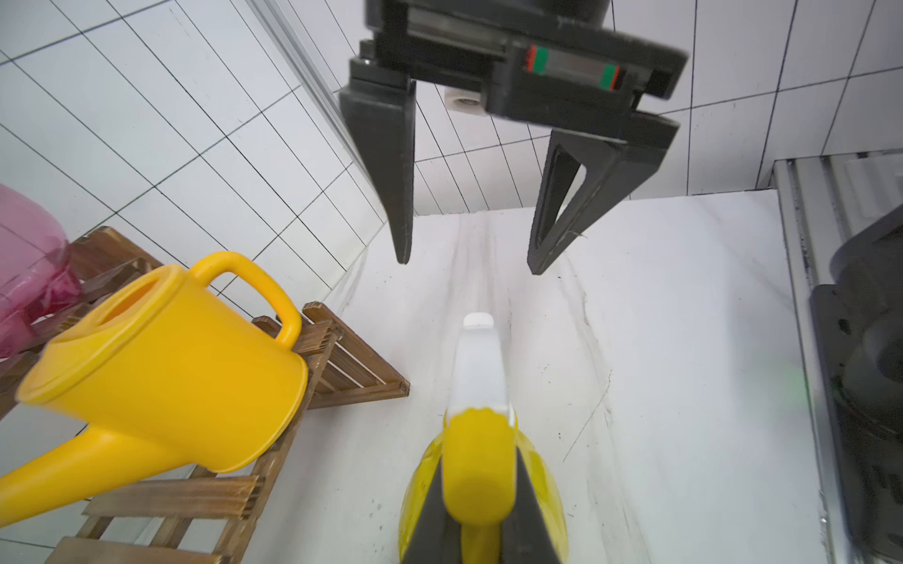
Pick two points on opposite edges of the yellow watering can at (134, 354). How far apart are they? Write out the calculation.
Actual size ~ 11.5 cm
Endpoints: (119, 291), (162, 471)
Size in pixels = sqrt((162 - 119)**2 + (471 - 291)**2) = 185 px
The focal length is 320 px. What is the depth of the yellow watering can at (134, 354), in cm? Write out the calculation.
Distance from the camera = focal length * actual size / size in pixels = 320 * 11.5 / 185 = 19.9 cm
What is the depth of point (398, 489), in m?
0.318
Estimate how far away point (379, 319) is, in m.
0.493
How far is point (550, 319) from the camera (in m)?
0.374
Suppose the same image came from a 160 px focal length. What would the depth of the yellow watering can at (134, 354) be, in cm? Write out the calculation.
Distance from the camera = focal length * actual size / size in pixels = 160 * 11.5 / 185 = 9.9 cm
